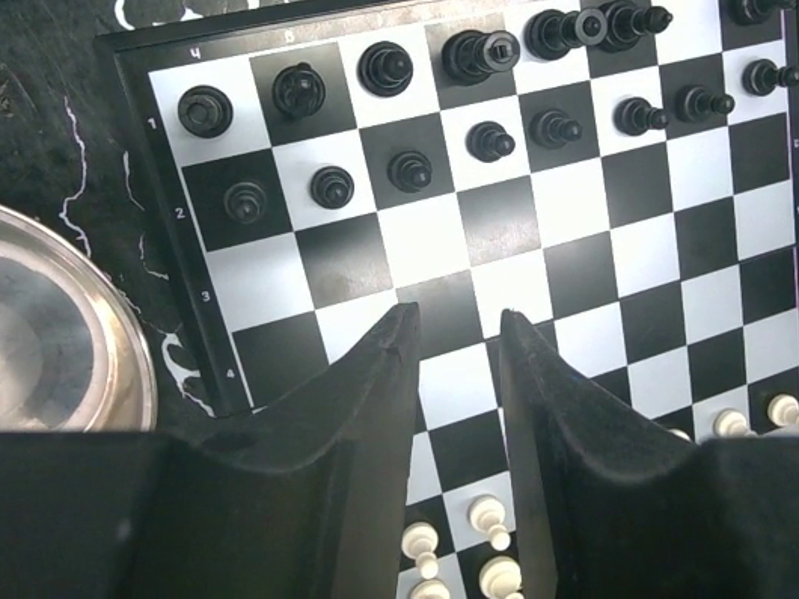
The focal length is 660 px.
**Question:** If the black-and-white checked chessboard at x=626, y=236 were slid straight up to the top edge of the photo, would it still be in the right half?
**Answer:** yes

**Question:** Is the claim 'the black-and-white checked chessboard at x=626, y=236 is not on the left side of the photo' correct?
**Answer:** yes

